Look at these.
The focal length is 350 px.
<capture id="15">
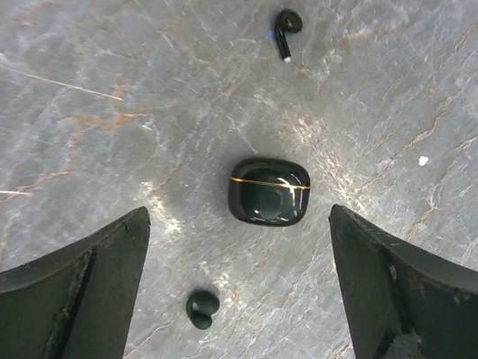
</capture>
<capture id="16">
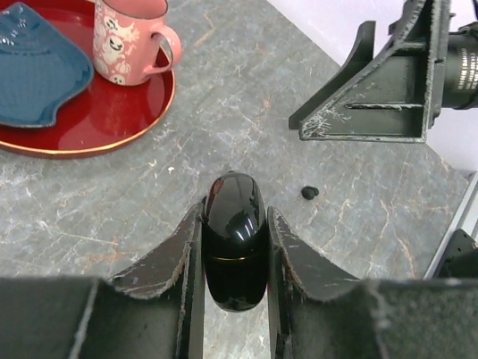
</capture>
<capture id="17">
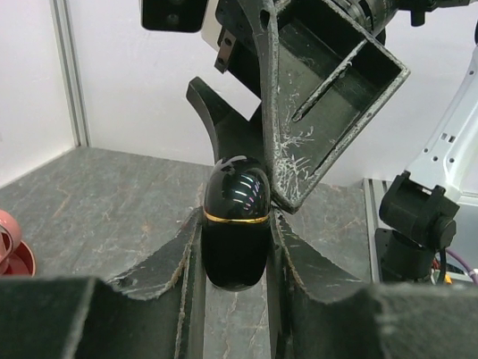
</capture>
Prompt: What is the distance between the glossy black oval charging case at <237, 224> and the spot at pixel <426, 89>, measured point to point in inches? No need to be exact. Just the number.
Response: 28

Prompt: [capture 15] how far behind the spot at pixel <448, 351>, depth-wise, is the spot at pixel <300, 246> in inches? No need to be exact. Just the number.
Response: 7

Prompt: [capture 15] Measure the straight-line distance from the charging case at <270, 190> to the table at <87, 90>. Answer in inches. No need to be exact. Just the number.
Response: 5

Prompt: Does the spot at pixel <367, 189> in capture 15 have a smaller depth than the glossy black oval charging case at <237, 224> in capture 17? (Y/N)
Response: N

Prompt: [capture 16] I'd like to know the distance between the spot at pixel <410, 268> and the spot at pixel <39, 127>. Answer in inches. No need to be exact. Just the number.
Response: 21

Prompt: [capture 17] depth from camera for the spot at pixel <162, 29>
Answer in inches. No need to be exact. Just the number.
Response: 9

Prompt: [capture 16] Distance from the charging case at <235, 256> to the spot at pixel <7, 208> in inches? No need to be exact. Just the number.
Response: 13

